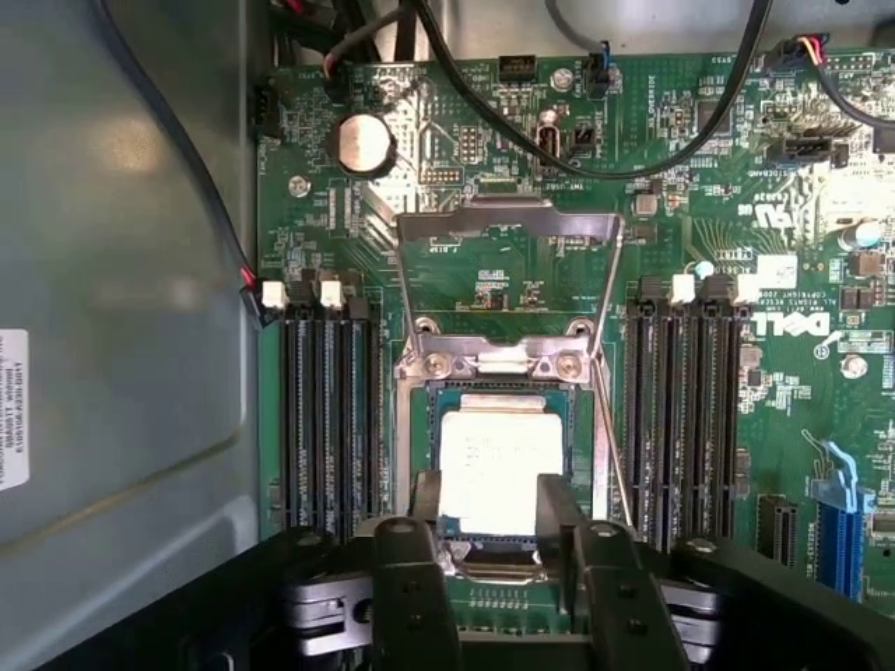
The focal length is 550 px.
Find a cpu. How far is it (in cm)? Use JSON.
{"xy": [497, 462], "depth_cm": 19.1}
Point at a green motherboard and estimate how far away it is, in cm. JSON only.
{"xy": [698, 182], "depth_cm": 18.9}
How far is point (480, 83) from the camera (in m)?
0.194
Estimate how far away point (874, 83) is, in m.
0.183
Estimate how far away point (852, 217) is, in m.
0.185
